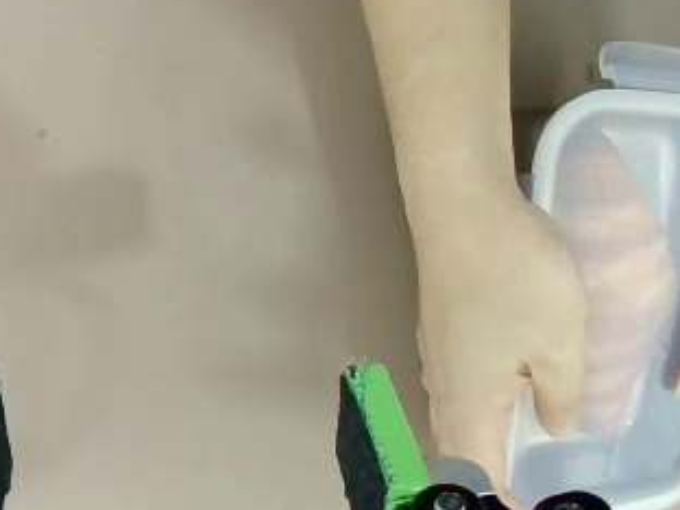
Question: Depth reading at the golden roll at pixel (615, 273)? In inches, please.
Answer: 13.1

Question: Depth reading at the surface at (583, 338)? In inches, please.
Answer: 11.5

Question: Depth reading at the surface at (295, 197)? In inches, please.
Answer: 13.0

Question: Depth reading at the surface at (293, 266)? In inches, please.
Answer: 13.3

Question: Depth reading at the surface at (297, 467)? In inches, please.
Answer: 14.1

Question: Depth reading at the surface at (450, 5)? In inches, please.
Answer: 9.3

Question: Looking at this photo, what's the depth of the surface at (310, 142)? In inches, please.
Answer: 12.9

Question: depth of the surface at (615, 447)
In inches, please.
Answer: 14.9

